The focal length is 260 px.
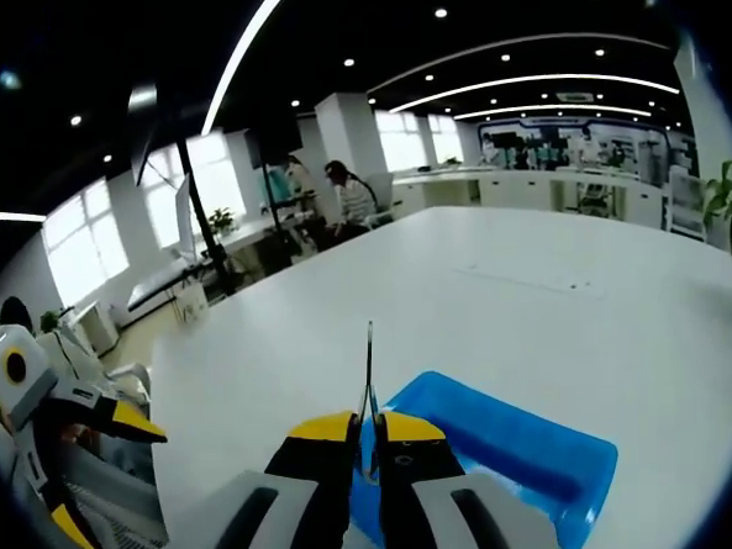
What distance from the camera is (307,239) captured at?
8.239 feet

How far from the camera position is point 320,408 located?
0.24 metres

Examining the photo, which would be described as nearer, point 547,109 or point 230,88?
point 230,88

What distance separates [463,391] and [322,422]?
0.405 ft

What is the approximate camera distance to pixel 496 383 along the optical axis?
220mm

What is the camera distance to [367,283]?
1.697ft

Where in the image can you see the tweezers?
(370, 370)

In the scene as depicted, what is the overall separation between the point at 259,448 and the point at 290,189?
1854 mm

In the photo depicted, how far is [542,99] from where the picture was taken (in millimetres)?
3759

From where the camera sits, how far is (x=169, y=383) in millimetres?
317

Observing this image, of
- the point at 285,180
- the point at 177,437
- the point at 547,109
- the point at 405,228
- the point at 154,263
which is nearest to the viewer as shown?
the point at 177,437

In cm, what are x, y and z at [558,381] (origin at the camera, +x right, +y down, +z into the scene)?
(19.3, 10.4, 19.1)

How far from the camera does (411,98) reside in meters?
4.43

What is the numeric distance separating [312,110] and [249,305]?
4880mm

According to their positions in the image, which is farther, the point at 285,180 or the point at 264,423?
the point at 285,180

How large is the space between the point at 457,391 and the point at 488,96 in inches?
250.98

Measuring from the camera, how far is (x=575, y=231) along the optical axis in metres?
0.53

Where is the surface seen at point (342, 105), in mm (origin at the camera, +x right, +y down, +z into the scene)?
(-367, -2694, 3503)
